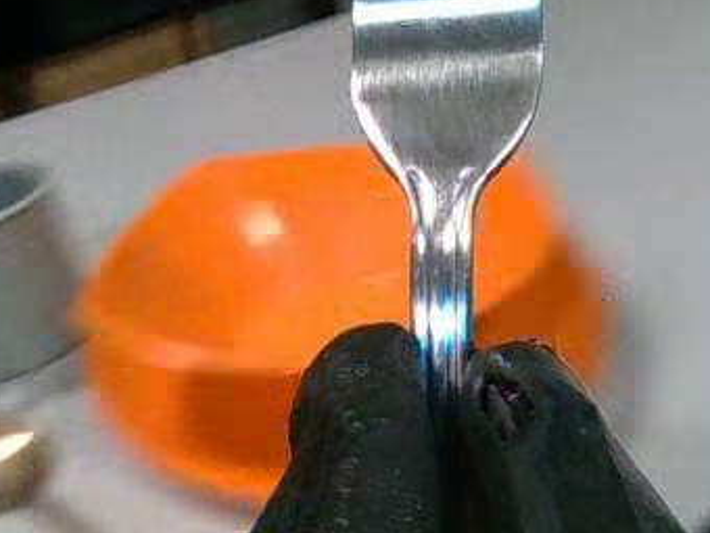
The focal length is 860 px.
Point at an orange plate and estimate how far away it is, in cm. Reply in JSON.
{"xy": [268, 253], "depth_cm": 39.7}
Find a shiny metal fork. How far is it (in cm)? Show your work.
Position in the image: (447, 34)
Edge pixels: (356, 109), (533, 109)
Apparent size = 533 - 356 = 177 px
Actual size ≈ 2.4 cm
Depth = focal length · actual size / apparent size = 860 · 2.4 / 177 = 11.7 cm
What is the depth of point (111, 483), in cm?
31.6
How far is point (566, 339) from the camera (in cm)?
33.4
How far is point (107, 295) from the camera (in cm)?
32.2
